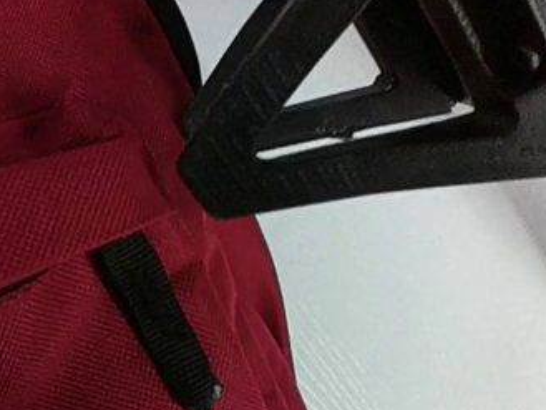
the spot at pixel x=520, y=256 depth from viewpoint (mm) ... 379
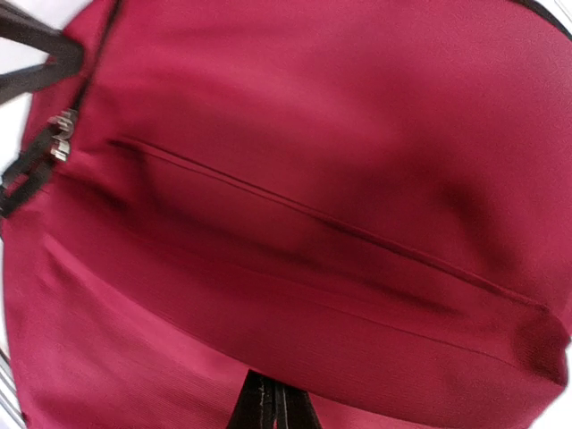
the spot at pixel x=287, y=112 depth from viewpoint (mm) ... 111
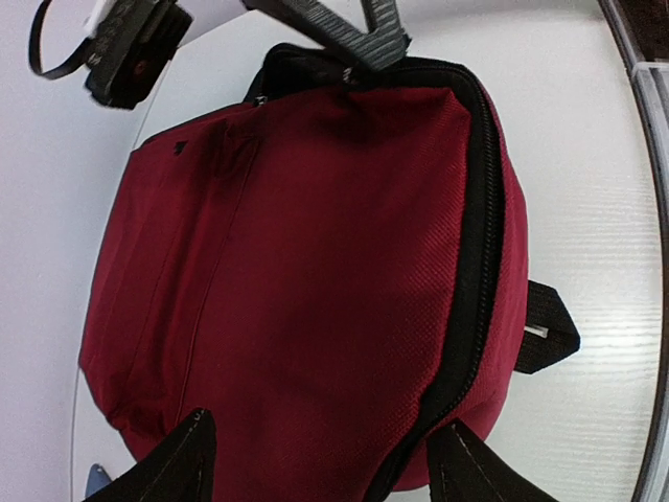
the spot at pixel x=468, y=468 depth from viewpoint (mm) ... 65
